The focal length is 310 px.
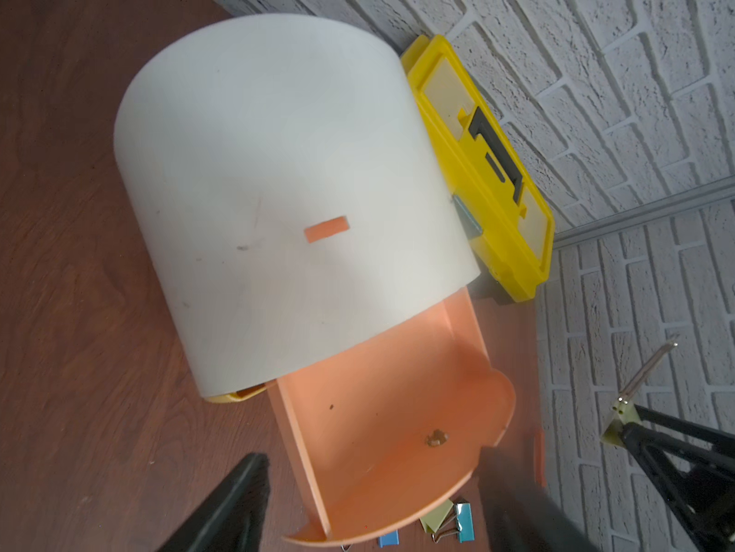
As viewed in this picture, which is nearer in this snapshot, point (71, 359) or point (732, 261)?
point (71, 359)

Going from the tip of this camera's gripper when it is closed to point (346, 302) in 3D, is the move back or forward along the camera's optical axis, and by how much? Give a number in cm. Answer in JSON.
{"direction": "forward", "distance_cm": 6.4}

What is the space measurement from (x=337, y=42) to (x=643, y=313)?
79.7cm

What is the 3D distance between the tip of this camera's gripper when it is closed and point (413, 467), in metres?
0.127

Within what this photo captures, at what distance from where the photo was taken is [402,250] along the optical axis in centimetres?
17.5

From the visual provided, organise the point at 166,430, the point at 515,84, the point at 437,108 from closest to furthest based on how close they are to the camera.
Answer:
the point at 166,430, the point at 437,108, the point at 515,84

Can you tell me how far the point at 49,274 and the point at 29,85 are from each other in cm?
16.4

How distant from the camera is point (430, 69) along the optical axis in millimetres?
379

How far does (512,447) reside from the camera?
24.34 inches

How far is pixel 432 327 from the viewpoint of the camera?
27.6 centimetres

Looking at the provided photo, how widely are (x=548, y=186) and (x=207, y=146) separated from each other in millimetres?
729

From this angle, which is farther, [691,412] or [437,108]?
[691,412]

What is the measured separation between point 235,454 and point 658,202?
90.9 centimetres

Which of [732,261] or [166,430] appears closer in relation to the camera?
[166,430]

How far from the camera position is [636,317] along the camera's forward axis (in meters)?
0.653

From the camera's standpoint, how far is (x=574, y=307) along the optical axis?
0.759 m

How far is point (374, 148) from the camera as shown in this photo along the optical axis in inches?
7.10

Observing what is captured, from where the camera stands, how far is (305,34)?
17.3 centimetres

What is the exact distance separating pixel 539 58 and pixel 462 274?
43.2 cm

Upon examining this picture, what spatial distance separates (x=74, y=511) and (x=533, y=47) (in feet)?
2.300

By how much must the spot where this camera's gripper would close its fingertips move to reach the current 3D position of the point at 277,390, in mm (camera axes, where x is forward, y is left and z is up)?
(74, 52, -6)

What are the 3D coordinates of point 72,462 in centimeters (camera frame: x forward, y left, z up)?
(25.7, 24.1, -14.2)

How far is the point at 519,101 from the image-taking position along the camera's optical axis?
515 millimetres

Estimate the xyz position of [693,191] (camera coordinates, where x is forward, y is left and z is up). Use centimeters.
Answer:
(61.6, -67.3, 16.3)

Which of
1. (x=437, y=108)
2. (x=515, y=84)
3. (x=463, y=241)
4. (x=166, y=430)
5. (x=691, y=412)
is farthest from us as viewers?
(x=691, y=412)

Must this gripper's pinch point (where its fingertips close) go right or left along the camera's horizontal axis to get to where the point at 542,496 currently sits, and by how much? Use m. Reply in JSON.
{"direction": "right", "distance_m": 0.037}

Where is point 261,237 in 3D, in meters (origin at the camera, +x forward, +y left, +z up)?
(0.159, 0.053, 0.018)
